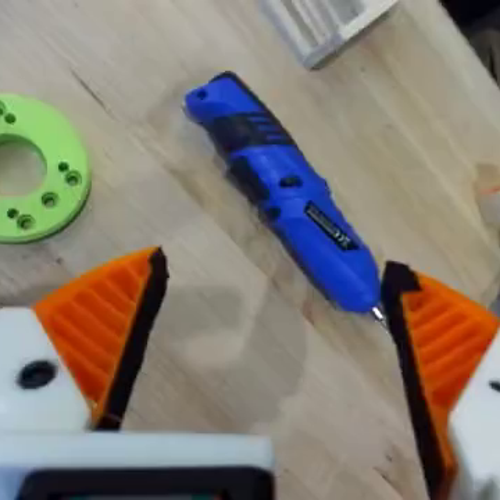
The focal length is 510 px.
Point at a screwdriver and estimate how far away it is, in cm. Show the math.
Pixel: (279, 195)
Edges: (203, 83), (377, 309)
Size in pixels = √((377 − 203)² + (309 − 83)²) = 285 px
Actual size ≈ 20.1 cm
Distance = focal length × actual size ÷ size in pixels = 510 × 20.1 ÷ 285 = 36.0 cm
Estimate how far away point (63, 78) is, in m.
0.33
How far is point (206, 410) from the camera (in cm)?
35.4
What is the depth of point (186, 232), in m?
0.36
